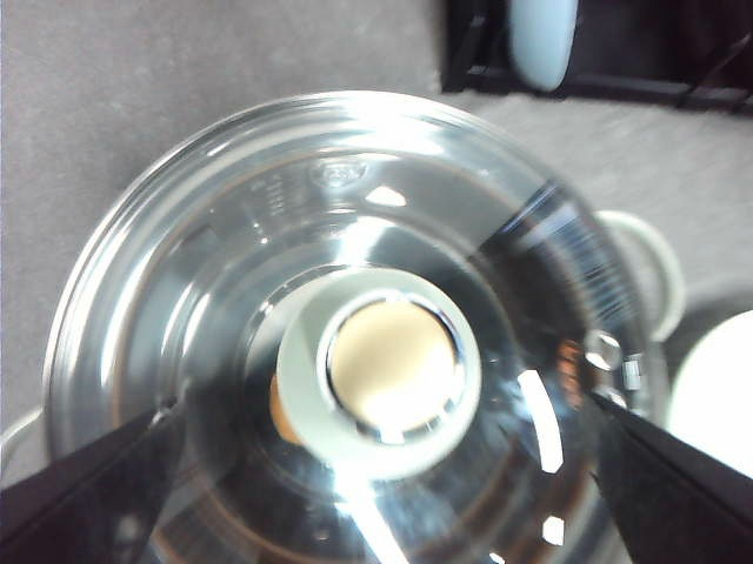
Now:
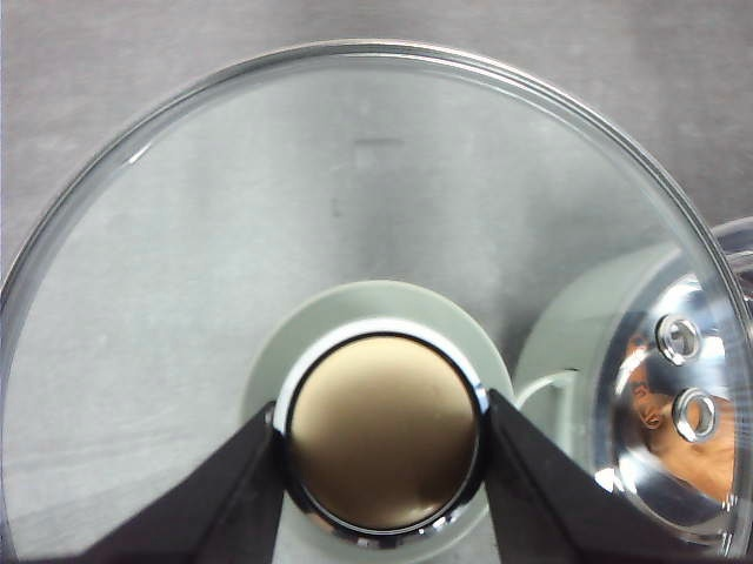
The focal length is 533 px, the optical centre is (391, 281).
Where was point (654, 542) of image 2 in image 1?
on the gripper
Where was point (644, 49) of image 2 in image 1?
out of view
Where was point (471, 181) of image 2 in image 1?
[44, 192]
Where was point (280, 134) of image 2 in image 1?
out of view
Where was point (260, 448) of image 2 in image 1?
on the gripper
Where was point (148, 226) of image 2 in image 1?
out of view
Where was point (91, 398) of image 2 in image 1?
out of view
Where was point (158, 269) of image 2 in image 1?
out of view
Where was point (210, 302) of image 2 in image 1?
out of view
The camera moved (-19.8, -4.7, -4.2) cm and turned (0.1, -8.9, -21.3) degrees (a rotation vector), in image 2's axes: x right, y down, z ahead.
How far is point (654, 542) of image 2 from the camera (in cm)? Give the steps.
In image 1: it moves with the camera, so can't triangulate
Estimated depth ≈ 6.8 cm
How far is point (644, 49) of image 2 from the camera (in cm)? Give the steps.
In image 1: out of view, so can't triangulate
Estimated depth ≈ 44.5 cm
